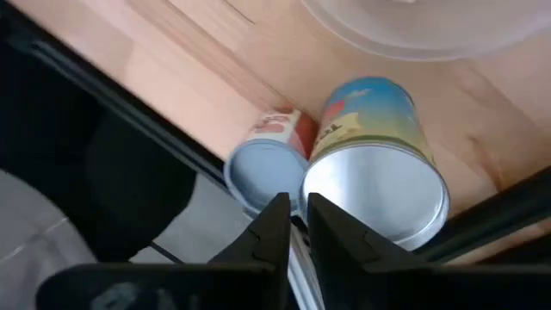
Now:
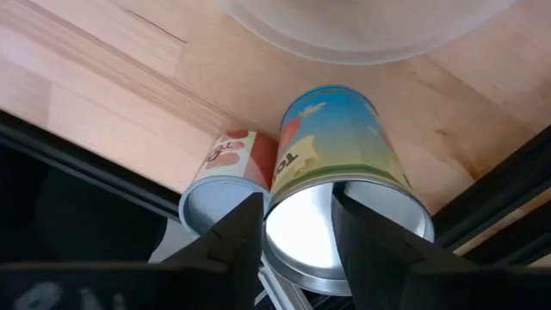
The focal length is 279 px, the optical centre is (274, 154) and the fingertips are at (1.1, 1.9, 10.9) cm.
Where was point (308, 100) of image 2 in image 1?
[355, 85]
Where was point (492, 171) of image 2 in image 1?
[516, 185]
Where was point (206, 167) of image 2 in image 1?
[255, 132]
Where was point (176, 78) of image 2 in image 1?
[239, 53]
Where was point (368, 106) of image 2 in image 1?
[407, 99]
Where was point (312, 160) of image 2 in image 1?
[354, 130]
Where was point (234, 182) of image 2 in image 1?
[277, 148]
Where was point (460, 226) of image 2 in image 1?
[474, 230]
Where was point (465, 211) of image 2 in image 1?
[481, 218]
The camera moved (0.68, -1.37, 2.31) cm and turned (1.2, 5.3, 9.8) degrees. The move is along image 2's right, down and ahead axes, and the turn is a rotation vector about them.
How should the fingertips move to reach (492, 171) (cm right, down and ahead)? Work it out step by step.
Same point in image 1: (516, 185)
Lens distortion: small
Without the rotation = (516, 185) rotated by (-1.2, -5.3, -9.8) degrees = (476, 152)
Disparity in y = 152 − 171 = -19 px
Pixels from centre = 152 − 154 = -2 px
Depth = (focal length × move down − pixels from centre × move ahead) ÷ disparity = (279 × (-1.37) − (-2) × 2.31) ÷ (-19) = (-382.23 − (-4.62)) ÷ (-19) = -377.61 ÷ (-19) = 19.9 cm
Right of the camera ≈ 15.8 cm
Down from the camera ≈ 1.2 cm
Offset = (right, down, depth) − fingertips = (15.8, 1.2, 19.9) − (1.1, 1.9, 10.9) = (14.7, -0.7, 9.0) cm
Would closing now pinch that exact spot? no
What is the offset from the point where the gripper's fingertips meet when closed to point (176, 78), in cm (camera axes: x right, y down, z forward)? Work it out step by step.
Same point in image 1: (239, 53)
Lens distortion: small
Without the rotation = (239, 53) rotated by (-1.2, -5.3, -9.8) degrees = (196, 67)
Disparity in x = 196 − 176 = 20 px
Pixels from centre = 196 − 274 = -78 px
Depth = (focal length × move right − pixels from centre × move ahead) ÷ disparity = (279 × 0.68 − (-78) × 2.31) ÷ 20 = (189.72 − (-180.18)) ÷ 20 = 369.9 ÷ 20 = 18.5 cm
Right of the camera = (x − centre x) × depth ÷ focal length = (176 − 274) × 18.5 ÷ 279 = -6.5 cm
Down from the camera = (y − centre y) × depth ÷ focal length = (78 − 154) × 18.5 ÷ 279 = -5.0 cm
Offset = (right, down, depth) − fingertips = (-6.5, -5.0, 18.5) − (1.1, 1.9, 10.9) = (-7.6, -6.9, 7.6) cm
Would closing now pinch that exact spot? no
